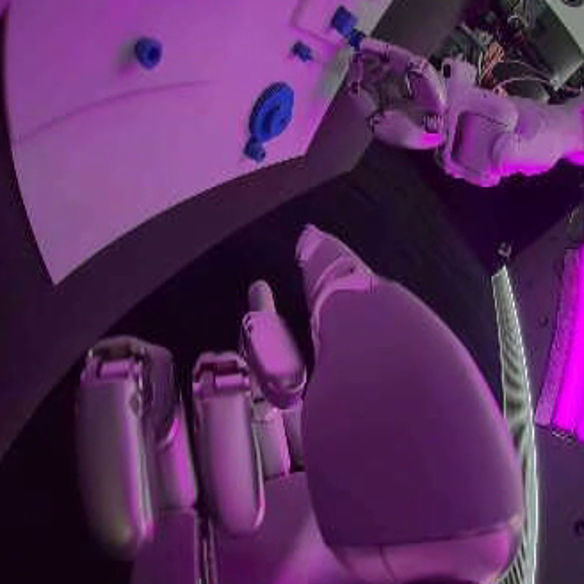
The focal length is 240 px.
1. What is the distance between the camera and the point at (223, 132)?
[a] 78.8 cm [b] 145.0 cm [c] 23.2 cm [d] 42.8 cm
c
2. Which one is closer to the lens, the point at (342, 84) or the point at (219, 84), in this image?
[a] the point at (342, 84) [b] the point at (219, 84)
b
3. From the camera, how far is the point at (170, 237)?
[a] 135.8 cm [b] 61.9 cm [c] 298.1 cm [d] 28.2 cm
d
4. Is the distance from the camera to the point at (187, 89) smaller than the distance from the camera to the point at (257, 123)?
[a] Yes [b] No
a
